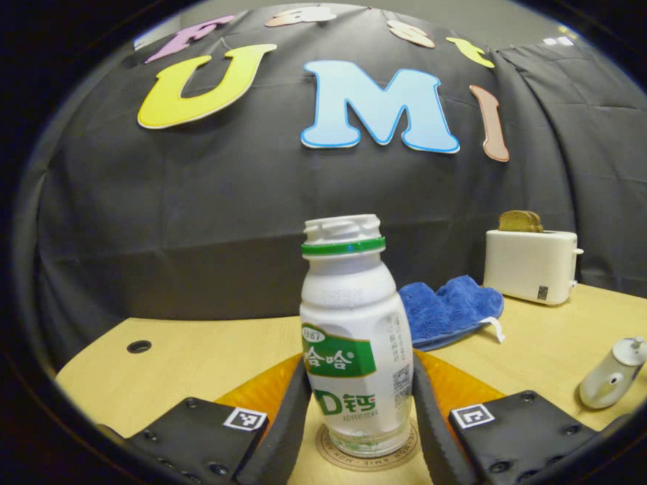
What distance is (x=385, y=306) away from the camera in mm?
91

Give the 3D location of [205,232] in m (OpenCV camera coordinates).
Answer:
(-0.237, -0.024, 0.427)

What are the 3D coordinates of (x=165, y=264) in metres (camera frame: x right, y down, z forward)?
(-0.346, 0.047, 0.422)

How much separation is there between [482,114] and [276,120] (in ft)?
1.836

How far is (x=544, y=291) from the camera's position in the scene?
0.985 ft

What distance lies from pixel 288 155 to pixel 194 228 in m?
0.250

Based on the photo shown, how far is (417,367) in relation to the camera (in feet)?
0.333

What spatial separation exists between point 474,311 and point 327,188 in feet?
1.201

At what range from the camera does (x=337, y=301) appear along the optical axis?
8.9cm

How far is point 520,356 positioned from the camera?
183 millimetres

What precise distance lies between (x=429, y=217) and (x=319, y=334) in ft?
1.457

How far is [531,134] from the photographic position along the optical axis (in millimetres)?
466

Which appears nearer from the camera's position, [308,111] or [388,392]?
[388,392]

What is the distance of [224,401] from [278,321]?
38.6 cm

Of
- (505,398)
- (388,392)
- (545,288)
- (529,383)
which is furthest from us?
(545,288)

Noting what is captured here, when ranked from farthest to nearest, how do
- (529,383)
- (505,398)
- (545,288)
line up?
1. (545,288)
2. (529,383)
3. (505,398)

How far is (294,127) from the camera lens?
0.428 m

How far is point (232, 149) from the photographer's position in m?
0.420

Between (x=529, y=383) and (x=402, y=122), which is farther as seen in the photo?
(x=402, y=122)

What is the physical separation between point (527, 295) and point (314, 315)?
0.504 meters

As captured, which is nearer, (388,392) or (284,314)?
(388,392)

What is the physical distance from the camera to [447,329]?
0.867ft

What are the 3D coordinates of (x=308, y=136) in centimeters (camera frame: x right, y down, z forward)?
(-3.8, -24.1, 42.9)
